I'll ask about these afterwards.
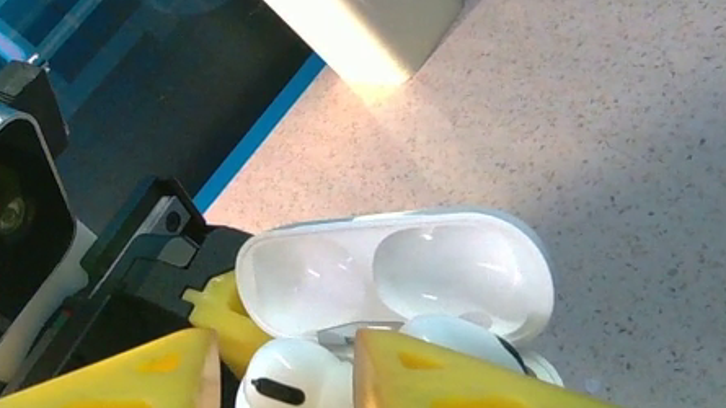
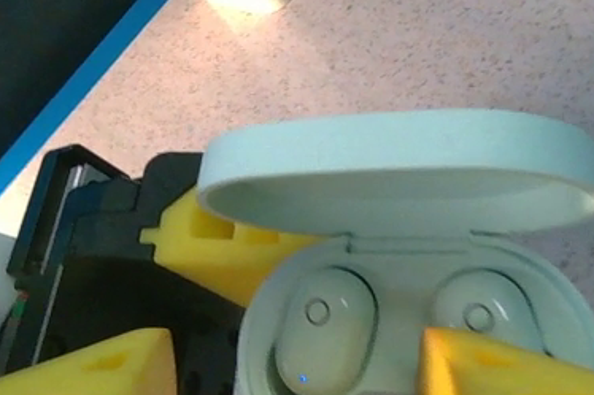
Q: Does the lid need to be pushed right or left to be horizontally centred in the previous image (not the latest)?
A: Left.
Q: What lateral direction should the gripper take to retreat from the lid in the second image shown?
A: Left.
